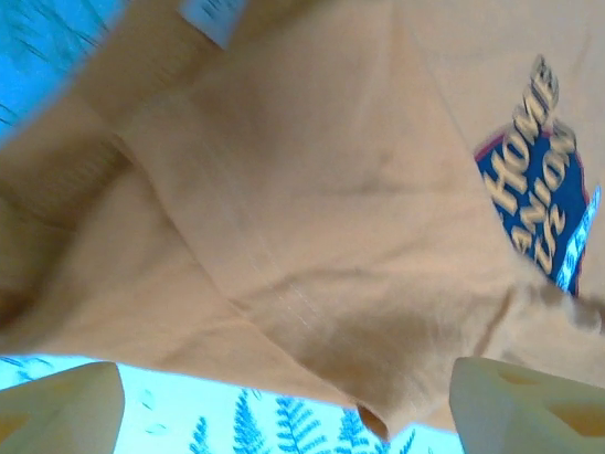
Query: Quick check: if the gripper pushes 50 millimetres straight ahead, do the fingertips go beyond the cloth at (264, 212)? Reply YES or NO.
Result: NO
Query: Does the gripper's pointing line pass within 30 millimetres of the cloth at (264, 212)? Reply YES or NO.
Result: YES
